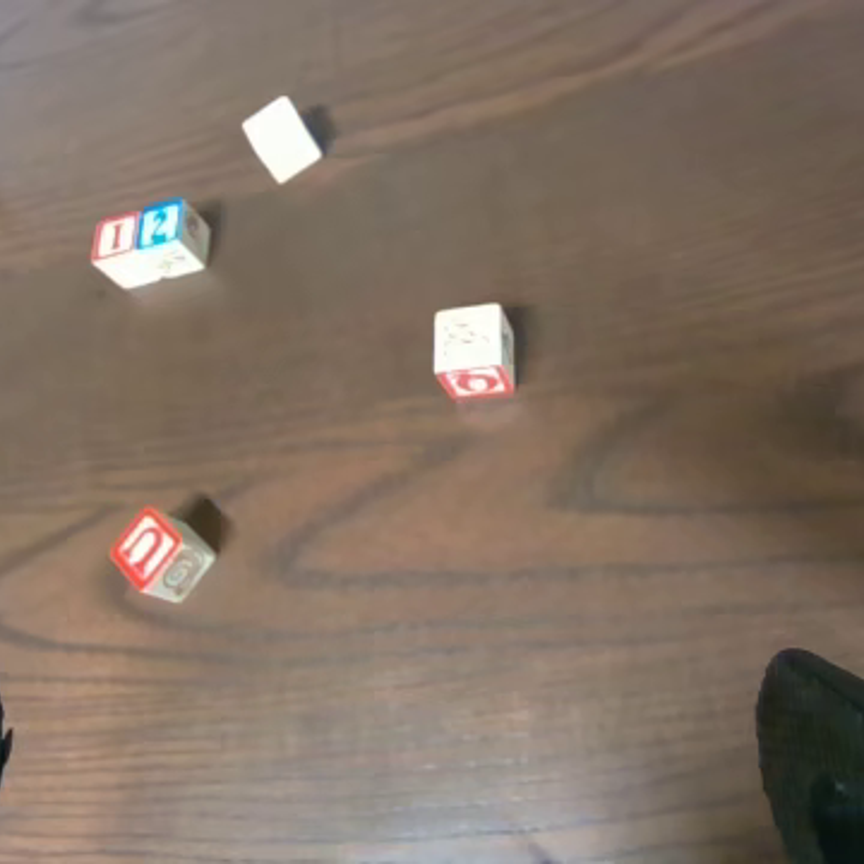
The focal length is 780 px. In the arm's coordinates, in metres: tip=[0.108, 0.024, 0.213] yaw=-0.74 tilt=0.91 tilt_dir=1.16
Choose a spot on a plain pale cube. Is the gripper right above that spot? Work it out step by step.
Plain pale cube: at (282, 140)
Going straight down, the gripper lands at: (604, 757)
Offset right in the image ~ -0.139 m
Offset up in the image ~ 0.321 m
Image right, in the arm's axes = (cos(yaw), sin(yaw)) = (cos(-0.74), sin(-0.74)) = (0.738, -0.674)
Image up, in the arm's axes = (-sin(yaw), cos(yaw)) = (0.674, 0.738)
Move = offset right * image right + offset up * image up = -0.139 * (0.738, -0.674) + 0.321 * (0.674, 0.738) = (0.114, 0.331) m
Goal = tip + move = (0.108, 0.024) + (0.114, 0.331) = (0.222, 0.355) m
Length of the move = sqrt(0.114**2 + 0.331**2) = 0.350 m
Lined up (within 0.02 m)? 0.350 >= 0.02, so no
